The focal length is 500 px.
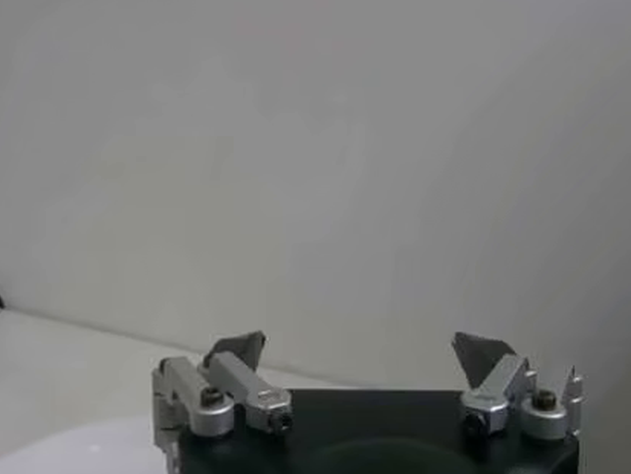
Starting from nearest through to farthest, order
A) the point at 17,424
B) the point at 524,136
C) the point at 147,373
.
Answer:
the point at 17,424 → the point at 524,136 → the point at 147,373

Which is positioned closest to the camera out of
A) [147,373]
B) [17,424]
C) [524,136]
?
[17,424]

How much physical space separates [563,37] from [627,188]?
162 mm

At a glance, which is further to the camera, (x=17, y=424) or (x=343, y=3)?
(x=343, y=3)

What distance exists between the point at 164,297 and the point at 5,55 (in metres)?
0.335

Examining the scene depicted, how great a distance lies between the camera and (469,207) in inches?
20.28

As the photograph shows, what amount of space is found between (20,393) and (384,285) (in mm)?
369

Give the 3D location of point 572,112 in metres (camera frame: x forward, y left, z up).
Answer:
(0.478, -0.254, 0.123)

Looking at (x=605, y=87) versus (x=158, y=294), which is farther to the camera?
(x=158, y=294)

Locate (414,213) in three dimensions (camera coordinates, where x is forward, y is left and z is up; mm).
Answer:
(528, -106, 25)

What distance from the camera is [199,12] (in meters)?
0.538

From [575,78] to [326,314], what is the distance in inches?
13.97

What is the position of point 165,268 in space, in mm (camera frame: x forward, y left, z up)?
(595, 175, -36)

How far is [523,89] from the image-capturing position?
48.4cm

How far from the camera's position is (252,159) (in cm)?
55.3

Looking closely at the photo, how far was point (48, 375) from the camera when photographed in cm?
51.6

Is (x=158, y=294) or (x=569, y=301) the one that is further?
(x=158, y=294)

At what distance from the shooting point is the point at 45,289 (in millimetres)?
631

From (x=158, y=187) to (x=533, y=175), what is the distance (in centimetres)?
41.1

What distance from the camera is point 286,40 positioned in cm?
52.3

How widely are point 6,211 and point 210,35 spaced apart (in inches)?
13.06

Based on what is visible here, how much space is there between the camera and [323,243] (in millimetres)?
554

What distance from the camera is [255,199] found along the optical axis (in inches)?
22.04
